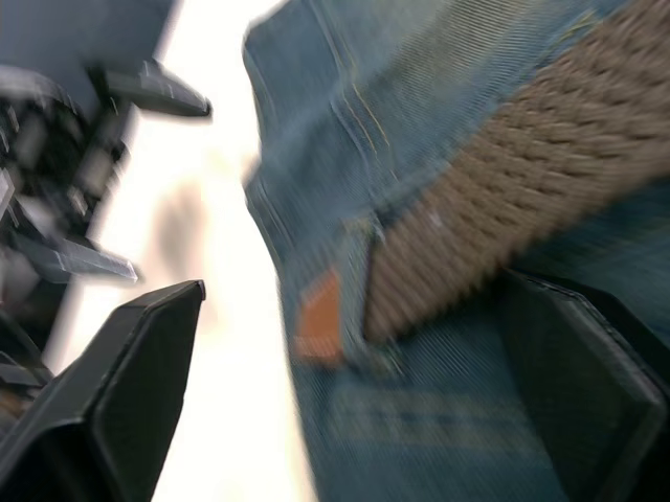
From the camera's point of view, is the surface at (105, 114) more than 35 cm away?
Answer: no
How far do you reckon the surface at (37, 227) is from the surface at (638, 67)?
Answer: 22.4 cm
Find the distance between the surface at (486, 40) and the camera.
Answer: 12.1 cm
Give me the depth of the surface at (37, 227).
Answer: 18.8 cm
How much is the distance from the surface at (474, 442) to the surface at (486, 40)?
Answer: 11.0 cm
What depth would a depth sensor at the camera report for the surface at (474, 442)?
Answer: 8.6 cm
